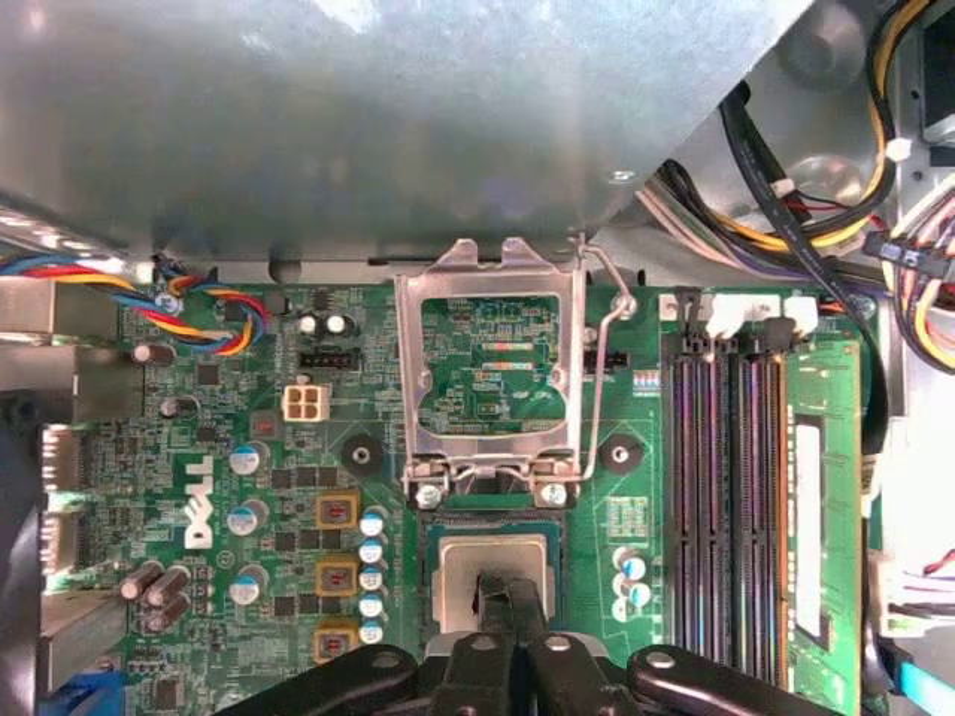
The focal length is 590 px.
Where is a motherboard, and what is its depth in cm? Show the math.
Location: (254, 521)
Opposite edges: (57, 500), (857, 500)
Apparent size = 857 - 57 = 800 px
Real size ≈ 21.2 cm
Depth = focal length × real size / apparent size = 590 × 21.2 / 800 = 15.6 cm
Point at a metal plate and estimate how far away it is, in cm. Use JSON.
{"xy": [214, 127], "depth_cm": 8.8}
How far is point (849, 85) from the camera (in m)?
0.193
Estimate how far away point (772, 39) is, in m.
0.064
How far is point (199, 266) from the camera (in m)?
0.181
